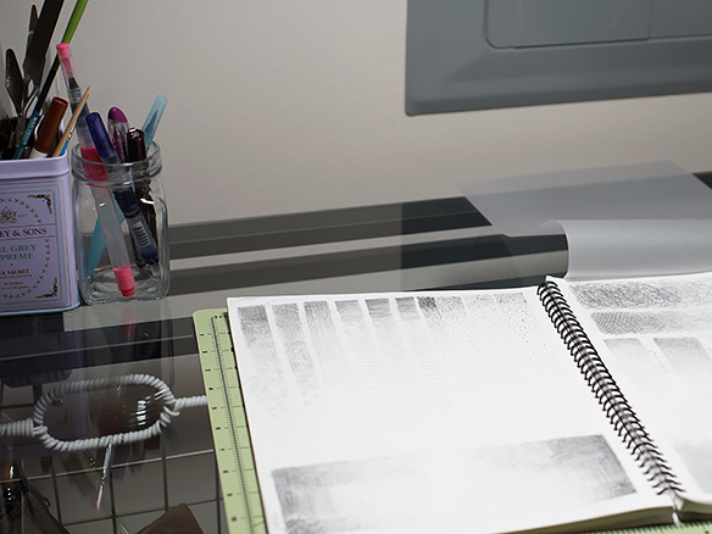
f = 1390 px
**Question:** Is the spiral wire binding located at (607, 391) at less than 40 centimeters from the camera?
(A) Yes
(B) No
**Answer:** B

